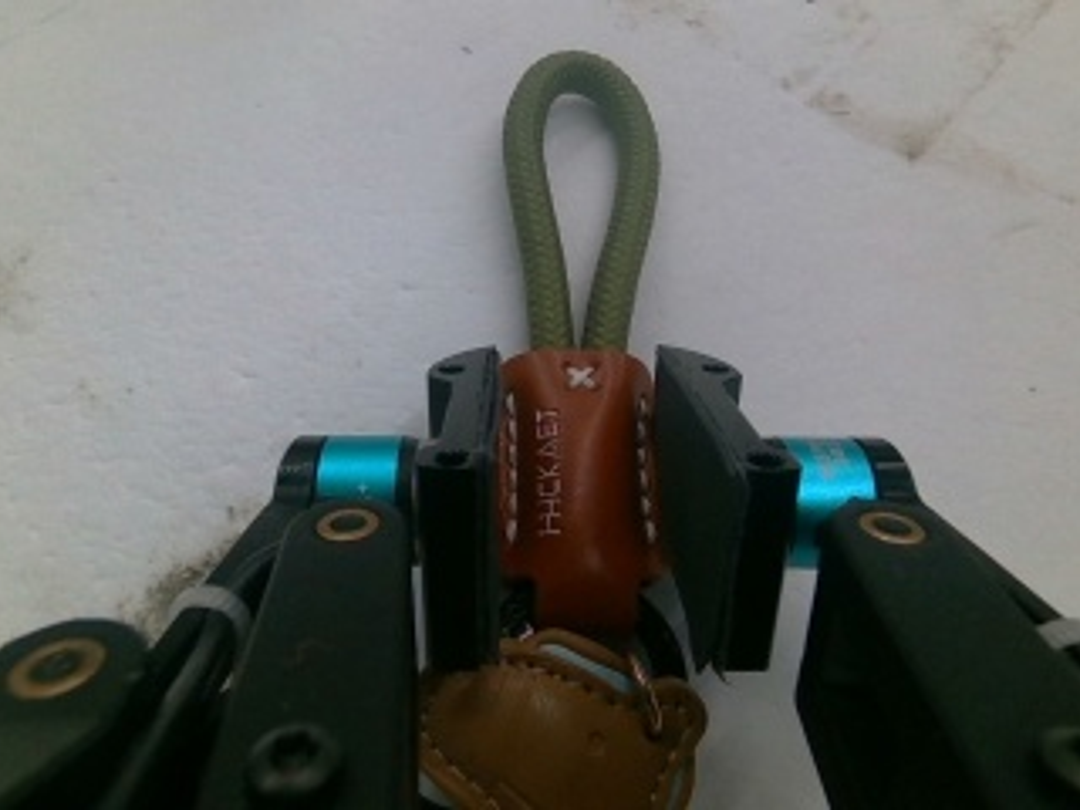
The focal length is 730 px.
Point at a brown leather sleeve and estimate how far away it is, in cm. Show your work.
Position in the image: (575, 464)
Edges: (578, 352), (578, 632)
Apparent size = 632 - 352 = 280 px
Physical size ~ 3.5 cm
Distance from the camera = focal length * physical size / apparent size = 730 * 3.5 / 280 = 9.1 cm
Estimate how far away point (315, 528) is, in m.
0.071
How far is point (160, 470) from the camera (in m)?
0.112
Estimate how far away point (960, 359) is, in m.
0.119
